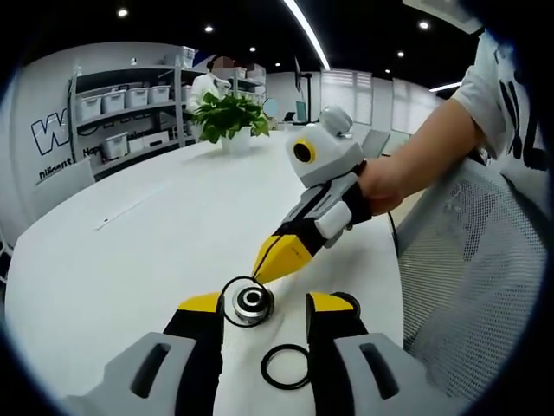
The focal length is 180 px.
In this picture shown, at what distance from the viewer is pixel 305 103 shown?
1845 mm

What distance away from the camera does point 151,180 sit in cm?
54.0

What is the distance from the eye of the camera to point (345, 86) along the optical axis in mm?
4119

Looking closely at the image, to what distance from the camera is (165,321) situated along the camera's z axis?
0.14 metres

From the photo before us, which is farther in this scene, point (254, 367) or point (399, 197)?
point (399, 197)

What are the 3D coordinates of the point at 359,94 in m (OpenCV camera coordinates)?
(2.540, -3.343, 4.049)

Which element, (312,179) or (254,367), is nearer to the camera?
(254,367)

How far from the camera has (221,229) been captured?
0.978 ft

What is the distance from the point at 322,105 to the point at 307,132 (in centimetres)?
561.0

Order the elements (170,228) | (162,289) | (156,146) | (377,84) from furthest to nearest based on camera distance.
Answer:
(377,84) > (156,146) > (170,228) > (162,289)

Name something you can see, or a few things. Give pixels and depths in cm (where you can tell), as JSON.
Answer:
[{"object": "metal wheel", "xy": [251, 302], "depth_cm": 16.1}, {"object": "thin black rubber ring", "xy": [230, 288]}]

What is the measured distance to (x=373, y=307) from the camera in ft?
0.53

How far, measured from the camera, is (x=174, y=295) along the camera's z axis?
0.18m

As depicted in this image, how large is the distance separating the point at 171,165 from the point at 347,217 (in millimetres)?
773

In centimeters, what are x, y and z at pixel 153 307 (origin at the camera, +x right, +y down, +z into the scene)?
(-13.6, 11.1, 15.8)

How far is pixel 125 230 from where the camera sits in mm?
282

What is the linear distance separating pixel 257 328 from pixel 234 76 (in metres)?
3.91

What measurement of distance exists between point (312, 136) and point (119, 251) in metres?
0.34
